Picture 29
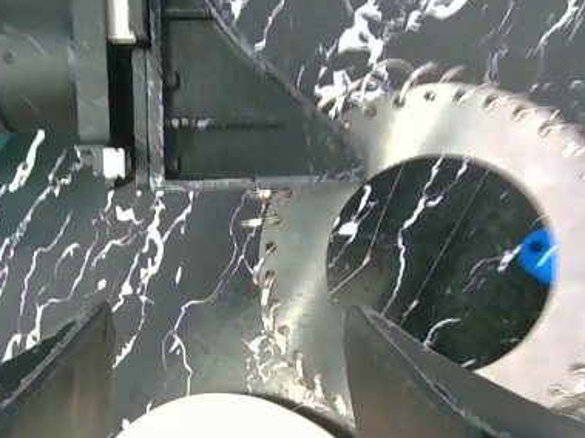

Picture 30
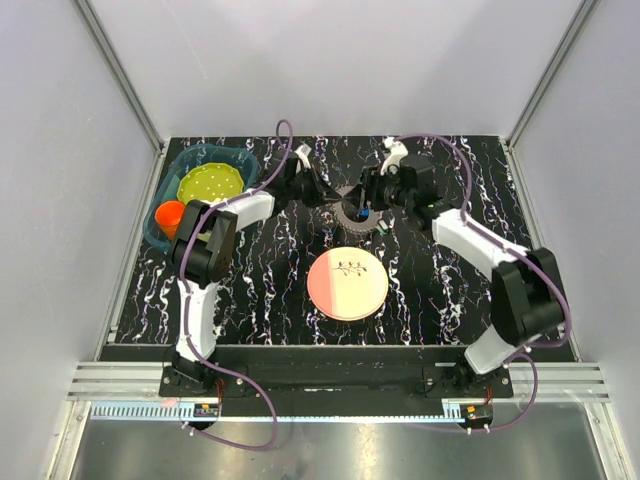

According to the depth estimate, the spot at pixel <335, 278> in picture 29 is 32 centimetres from the camera.
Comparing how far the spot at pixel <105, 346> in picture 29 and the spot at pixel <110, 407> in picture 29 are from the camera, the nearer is the spot at pixel <105, 346> in picture 29.
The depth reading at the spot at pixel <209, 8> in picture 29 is 21 centimetres.
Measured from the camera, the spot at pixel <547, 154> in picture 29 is 24 centimetres away.
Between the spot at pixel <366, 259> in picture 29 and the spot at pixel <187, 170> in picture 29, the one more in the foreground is the spot at pixel <187, 170> in picture 29.
